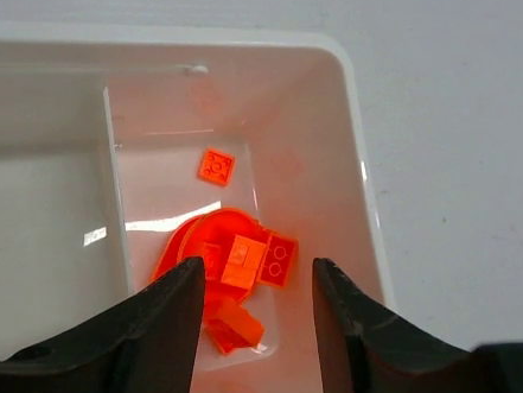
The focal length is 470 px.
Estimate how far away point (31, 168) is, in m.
0.215
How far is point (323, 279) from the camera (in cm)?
12.0
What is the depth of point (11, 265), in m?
0.206
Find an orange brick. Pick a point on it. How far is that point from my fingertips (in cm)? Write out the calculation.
Where the fingertips would meet: at (264, 267), depth: about 14.9 cm
Orange brick: at (217, 165), depth: about 24.7 cm
Forward = object depth - fingertip depth = 24.7 - 14.9 = 9.8 cm
Right of the fingertips: about -2.9 cm
Down from the fingertips: about -4.3 cm
Straight-line distance = sqrt(forward^2 + right^2 + down^2) = sqrt(9.8^2 + (-2.9)^2 + (-4.3)^2) = 11.1 cm
